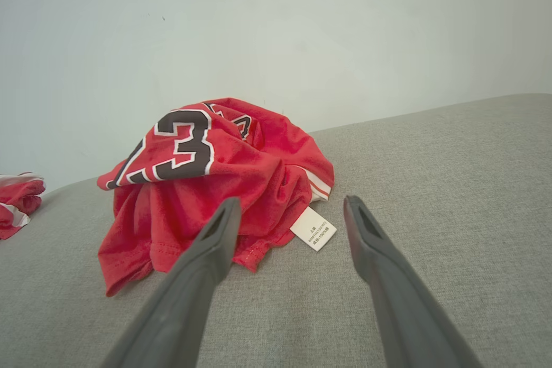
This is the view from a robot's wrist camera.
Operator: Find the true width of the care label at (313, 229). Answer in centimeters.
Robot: 3.3 cm
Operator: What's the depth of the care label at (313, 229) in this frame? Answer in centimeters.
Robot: 22.5 cm
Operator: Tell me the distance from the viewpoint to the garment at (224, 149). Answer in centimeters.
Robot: 19.6 cm
